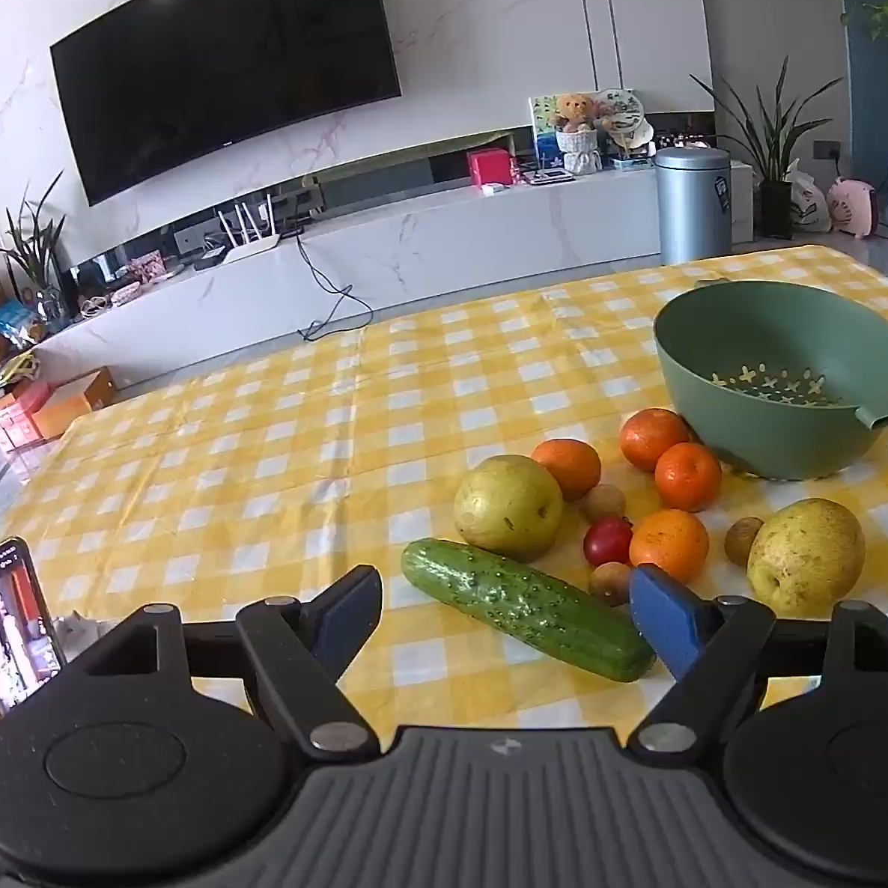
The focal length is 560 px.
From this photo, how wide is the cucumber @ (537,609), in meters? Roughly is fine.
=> 0.04
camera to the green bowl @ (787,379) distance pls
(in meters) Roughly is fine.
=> 0.45
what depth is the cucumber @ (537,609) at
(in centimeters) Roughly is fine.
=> 27
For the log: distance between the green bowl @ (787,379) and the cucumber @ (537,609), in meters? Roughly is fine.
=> 0.32
